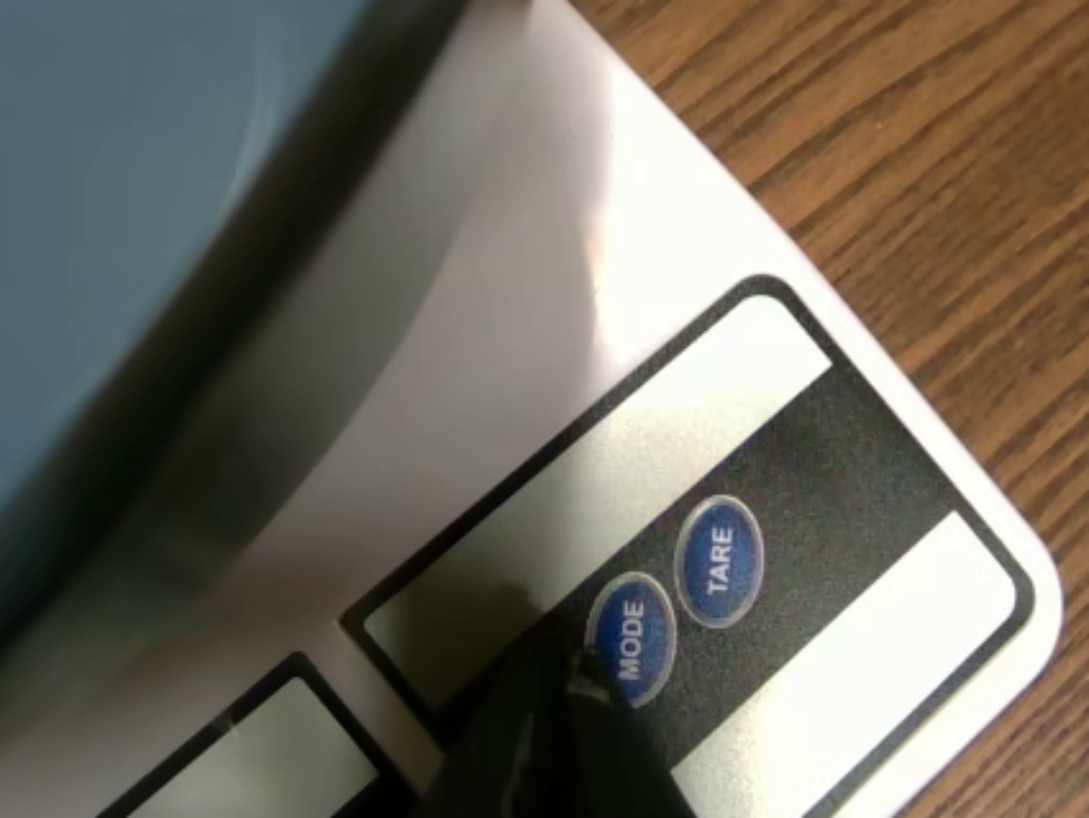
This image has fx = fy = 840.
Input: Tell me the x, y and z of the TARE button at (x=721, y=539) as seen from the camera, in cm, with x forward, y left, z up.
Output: (10.2, -1.9, -1.7)
